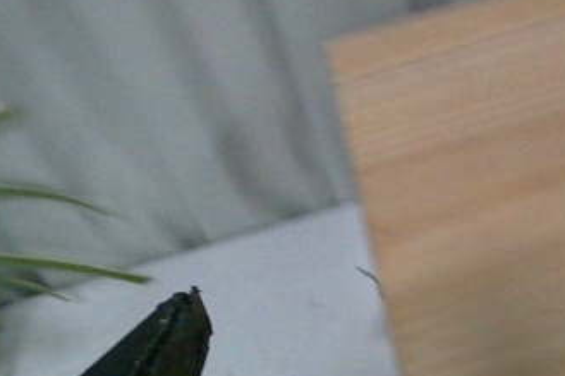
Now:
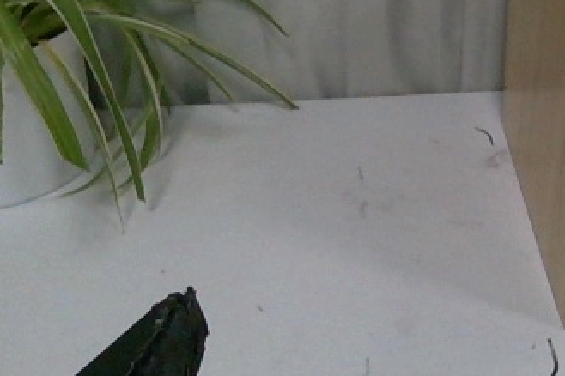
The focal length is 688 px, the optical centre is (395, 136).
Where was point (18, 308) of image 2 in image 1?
out of view
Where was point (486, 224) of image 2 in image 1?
out of view
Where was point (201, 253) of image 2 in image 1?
out of view
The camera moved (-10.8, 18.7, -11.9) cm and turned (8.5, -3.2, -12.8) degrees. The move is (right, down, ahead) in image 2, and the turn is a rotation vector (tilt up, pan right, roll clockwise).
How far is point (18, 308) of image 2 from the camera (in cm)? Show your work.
Same point in image 1: out of view, so can't triangulate
Estimated depth ≈ 45.7 cm
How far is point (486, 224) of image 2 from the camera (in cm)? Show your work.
Same point in image 1: out of view, so can't triangulate
Estimated depth ≈ 52.7 cm
